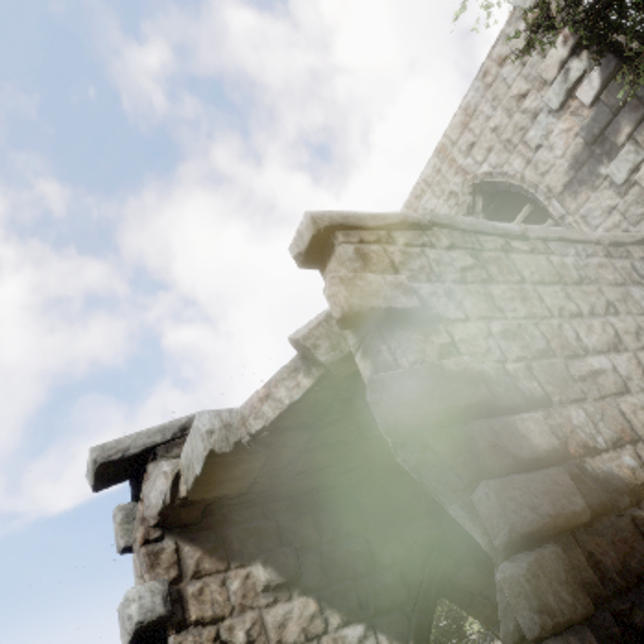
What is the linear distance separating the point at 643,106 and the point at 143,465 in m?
7.39

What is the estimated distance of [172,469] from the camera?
19.2ft

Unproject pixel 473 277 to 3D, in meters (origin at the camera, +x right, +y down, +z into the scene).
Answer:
(1.31, -0.38, 4.96)

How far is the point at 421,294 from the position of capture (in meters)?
4.55

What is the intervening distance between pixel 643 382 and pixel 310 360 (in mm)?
2861

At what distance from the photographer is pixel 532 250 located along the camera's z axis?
568cm

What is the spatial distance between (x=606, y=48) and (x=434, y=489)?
655 cm

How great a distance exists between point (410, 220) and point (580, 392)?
80.2 inches

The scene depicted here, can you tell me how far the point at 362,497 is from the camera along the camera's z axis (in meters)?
6.97

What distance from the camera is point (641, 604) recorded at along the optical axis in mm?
3343

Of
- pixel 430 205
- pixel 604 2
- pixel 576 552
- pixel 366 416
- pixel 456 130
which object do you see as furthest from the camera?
pixel 430 205

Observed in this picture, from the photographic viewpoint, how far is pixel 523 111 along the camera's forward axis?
29.2 ft

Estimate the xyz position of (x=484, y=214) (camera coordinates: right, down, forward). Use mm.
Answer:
(2876, -1890, 10060)

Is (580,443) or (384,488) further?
(384,488)

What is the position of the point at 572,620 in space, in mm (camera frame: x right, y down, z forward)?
(1310, 1551, 3014)

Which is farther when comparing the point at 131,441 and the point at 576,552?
the point at 131,441

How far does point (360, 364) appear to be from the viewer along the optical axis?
4288 millimetres

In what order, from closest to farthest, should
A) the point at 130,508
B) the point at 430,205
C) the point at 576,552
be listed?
the point at 576,552 → the point at 130,508 → the point at 430,205

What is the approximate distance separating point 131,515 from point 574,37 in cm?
829

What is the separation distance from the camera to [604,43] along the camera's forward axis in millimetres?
7155

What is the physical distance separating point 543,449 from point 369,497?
357cm

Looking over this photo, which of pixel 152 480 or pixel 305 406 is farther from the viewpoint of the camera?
pixel 152 480

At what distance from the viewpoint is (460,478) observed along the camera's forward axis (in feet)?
11.8
